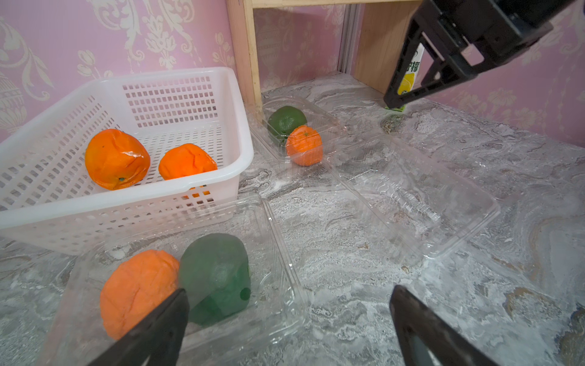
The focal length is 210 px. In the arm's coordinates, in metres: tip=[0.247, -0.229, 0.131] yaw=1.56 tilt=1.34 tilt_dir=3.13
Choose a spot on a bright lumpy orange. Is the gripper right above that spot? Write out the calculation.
Bright lumpy orange: at (143, 280)
Where the gripper would land: (289, 361)
Error right in the picture ≈ -0.118 m
Error up in the picture ≈ 0.038 m
Picture right, in the arm's axes = (cos(yaw), sin(yaw)) = (cos(1.56), sin(1.56)) = (0.011, 1.000)
Picture up, in the arm's axes = (-sin(yaw), cos(yaw)) = (-1.000, 0.011)
Move = error right × picture right + error up × picture up = -0.118 × (0.011, 1.000) + 0.038 × (-1.000, 0.011) = (-0.039, -0.118) m
New position = tip + move = (0.247, -0.229) + (-0.039, -0.118) = (0.208, -0.347) m
Distance to move = √((-0.039)² + (-0.118)²) = 0.124 m
Lined up (within 0.02 m)? 0.124 ≥ 0.02, so no
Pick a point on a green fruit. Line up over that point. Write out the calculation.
Green fruit: at (214, 270)
Where the gripper would land: (289, 361)
Error right in the picture ≈ -0.060 m
Error up in the picture ≈ 0.041 m
Picture right, in the arm's axes = (cos(yaw), sin(yaw)) = (cos(1.56), sin(1.56)) = (0.011, 1.000)
Picture up, in the arm's axes = (-sin(yaw), cos(yaw)) = (-1.000, 0.011)
Move = error right × picture right + error up × picture up = -0.060 × (0.011, 1.000) + 0.041 × (-1.000, 0.011) = (-0.042, -0.060) m
New position = tip + move = (0.247, -0.229) + (-0.042, -0.060) = (0.205, -0.289) m
Distance to move = √((-0.042)² + (-0.060)²) = 0.073 m
Lined up before moving (within 0.02 m)? 0.073 ≥ 0.02, so no
